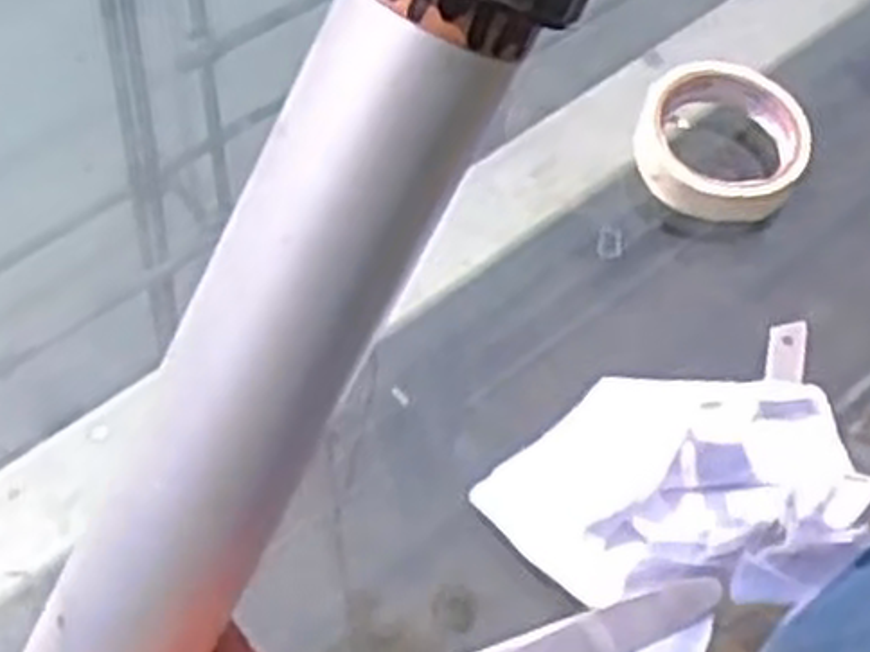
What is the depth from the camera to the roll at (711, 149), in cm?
74.1
